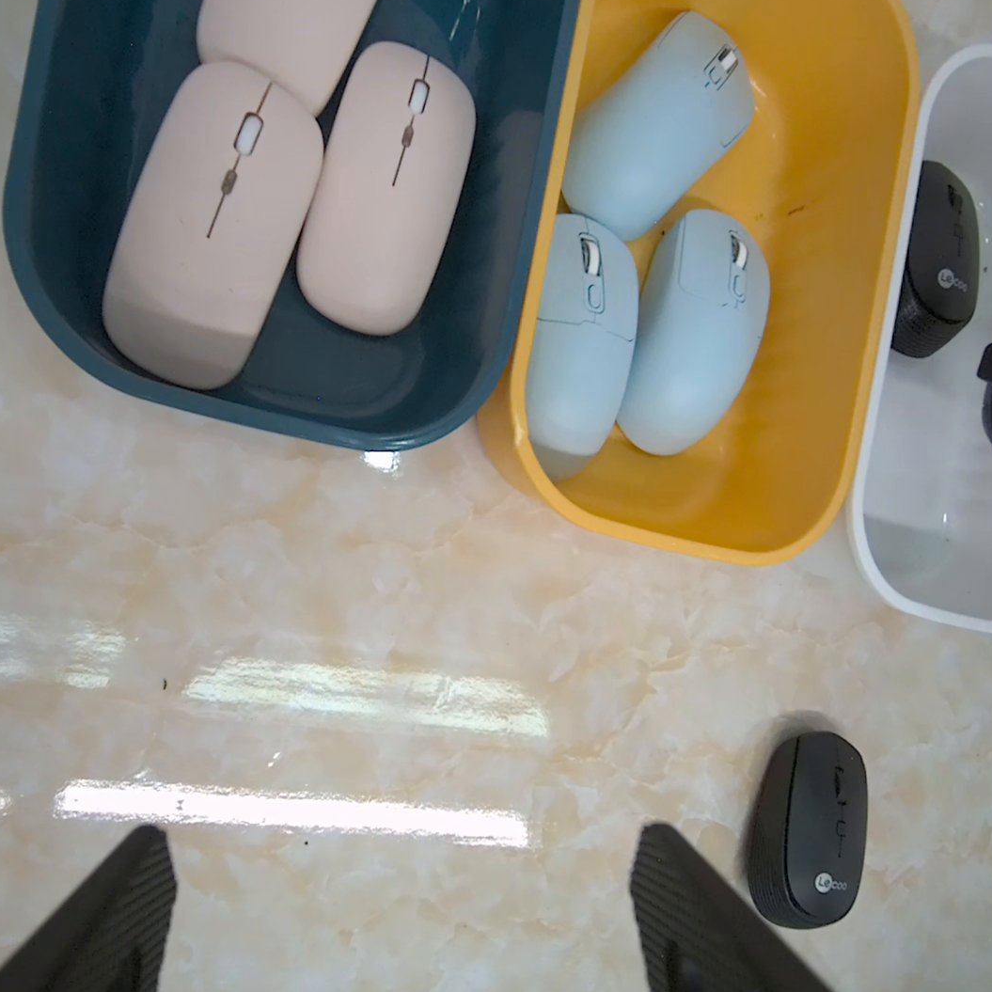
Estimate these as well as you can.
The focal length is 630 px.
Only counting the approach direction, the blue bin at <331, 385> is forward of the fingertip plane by 20 cm.
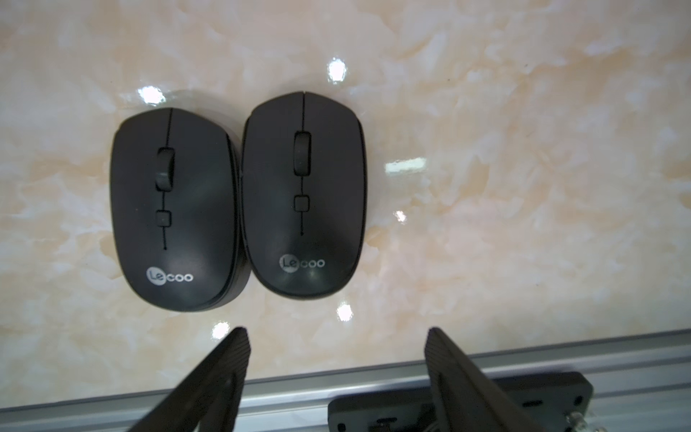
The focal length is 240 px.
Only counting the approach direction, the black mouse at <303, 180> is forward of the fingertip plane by 3 cm.
